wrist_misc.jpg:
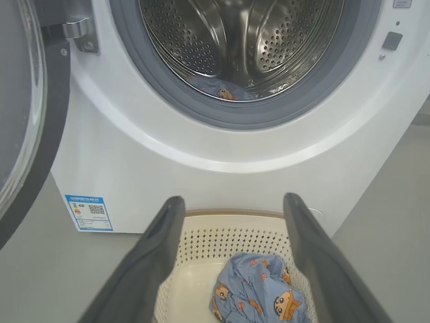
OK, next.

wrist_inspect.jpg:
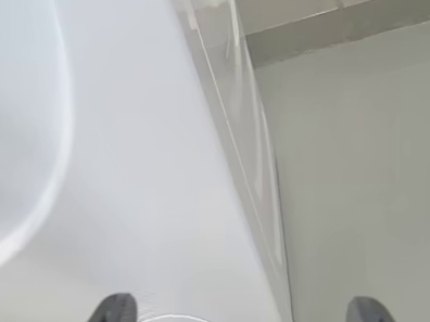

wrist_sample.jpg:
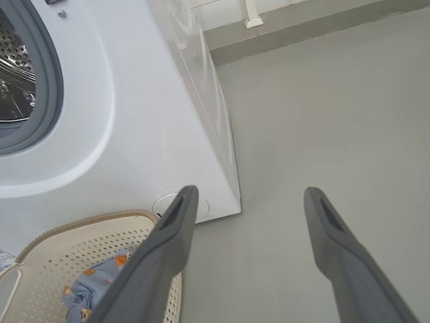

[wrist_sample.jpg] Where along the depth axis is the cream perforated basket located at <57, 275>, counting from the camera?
about 54.1cm
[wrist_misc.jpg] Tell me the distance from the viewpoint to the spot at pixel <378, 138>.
about 39.0cm
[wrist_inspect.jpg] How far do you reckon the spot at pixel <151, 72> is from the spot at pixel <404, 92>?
about 64.8cm
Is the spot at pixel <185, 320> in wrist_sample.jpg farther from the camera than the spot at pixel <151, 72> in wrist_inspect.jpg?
yes
